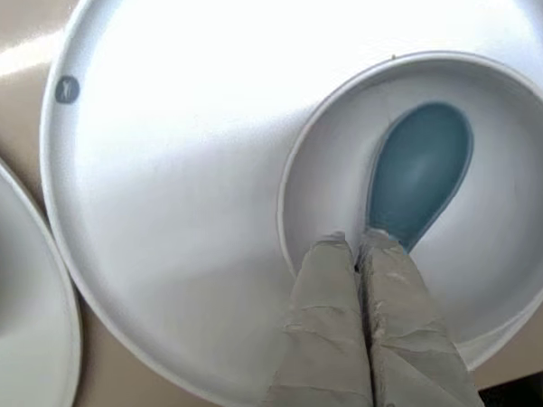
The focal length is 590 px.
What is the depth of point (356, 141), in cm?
24.1
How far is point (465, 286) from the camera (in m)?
0.259
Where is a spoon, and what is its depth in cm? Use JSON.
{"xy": [418, 169], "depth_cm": 24.6}
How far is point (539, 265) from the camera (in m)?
0.235
